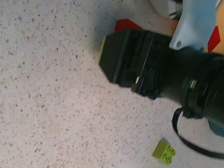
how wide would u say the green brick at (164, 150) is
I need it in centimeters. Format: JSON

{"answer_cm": 3.7}

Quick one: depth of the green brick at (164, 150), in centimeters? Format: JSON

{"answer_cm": 40.8}

